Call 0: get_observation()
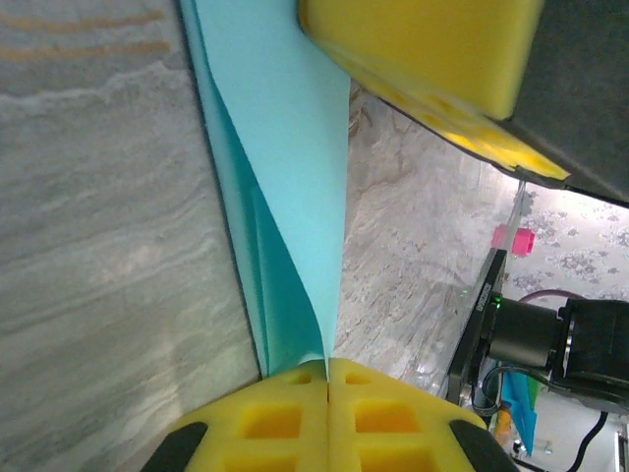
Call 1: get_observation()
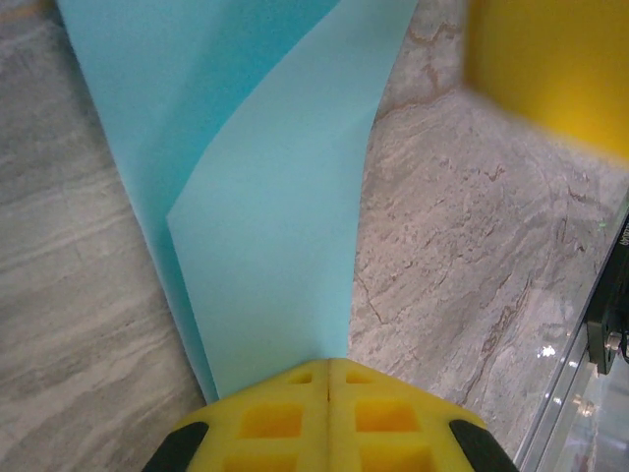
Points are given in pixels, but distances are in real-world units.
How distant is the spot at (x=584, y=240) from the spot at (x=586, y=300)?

approx. 49 mm

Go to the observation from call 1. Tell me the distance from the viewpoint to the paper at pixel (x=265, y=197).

approx. 76 mm

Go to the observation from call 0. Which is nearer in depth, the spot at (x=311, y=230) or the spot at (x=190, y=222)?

the spot at (x=190, y=222)

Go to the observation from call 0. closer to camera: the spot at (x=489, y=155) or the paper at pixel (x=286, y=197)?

the paper at pixel (x=286, y=197)

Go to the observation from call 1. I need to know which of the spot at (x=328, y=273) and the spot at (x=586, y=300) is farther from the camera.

the spot at (x=586, y=300)

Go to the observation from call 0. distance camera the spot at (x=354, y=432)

approx. 60 mm

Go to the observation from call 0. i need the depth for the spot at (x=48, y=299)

approx. 44 mm

